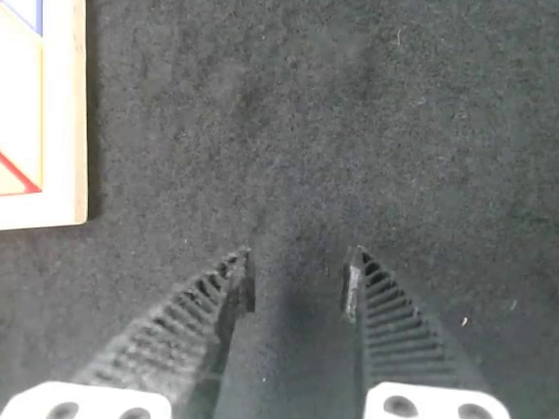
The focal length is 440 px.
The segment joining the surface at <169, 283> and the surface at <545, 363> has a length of 13 centimetres.
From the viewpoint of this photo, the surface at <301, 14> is 16 centimetres away.
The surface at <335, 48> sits 16 centimetres from the camera.
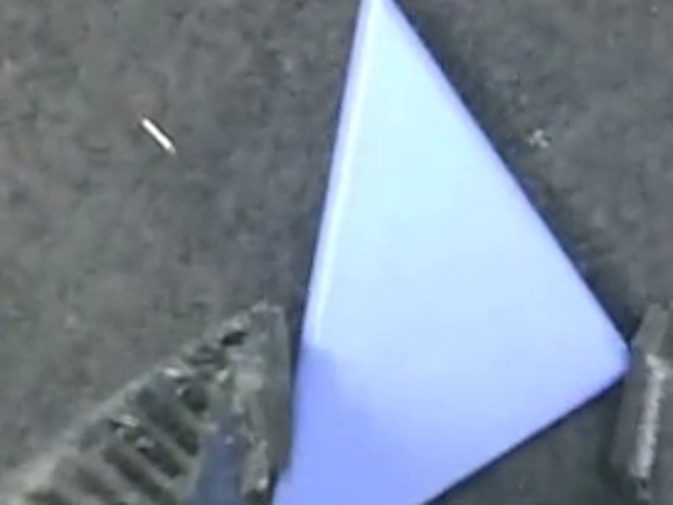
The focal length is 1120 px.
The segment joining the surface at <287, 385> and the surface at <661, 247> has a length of 5 centimetres.
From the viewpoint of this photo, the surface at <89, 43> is 13 centimetres away.
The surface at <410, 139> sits 12 centimetres from the camera.
